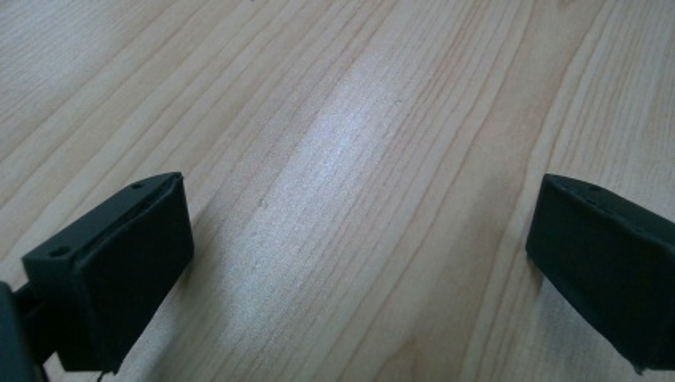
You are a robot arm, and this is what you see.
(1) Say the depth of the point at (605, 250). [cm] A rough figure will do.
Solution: 7cm.
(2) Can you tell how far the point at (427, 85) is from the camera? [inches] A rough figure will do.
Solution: 5in.
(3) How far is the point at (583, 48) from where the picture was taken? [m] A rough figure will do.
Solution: 0.13m.
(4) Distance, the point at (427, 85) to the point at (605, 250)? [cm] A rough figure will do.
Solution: 7cm.
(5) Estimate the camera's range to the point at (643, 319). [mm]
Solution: 60mm.
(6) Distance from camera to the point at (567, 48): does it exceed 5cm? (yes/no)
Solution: Yes.
